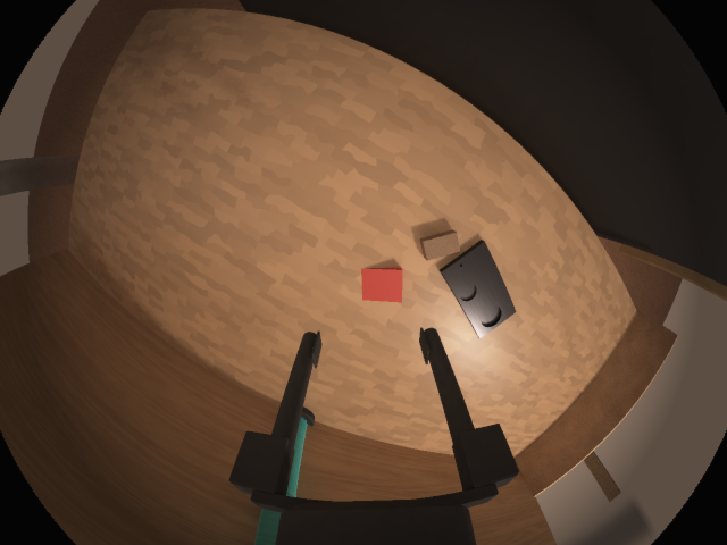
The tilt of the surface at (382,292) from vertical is 75 deg.
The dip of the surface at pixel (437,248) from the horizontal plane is 0 deg.
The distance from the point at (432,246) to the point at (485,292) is 15 centimetres.
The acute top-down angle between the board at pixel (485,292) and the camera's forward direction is 32 deg.
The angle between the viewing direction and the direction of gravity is 18 deg.
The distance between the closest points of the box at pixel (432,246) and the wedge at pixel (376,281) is 4 centimetres.
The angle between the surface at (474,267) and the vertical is 90 deg.
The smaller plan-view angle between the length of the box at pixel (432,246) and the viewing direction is 77 deg.
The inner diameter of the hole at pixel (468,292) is 4 centimetres.
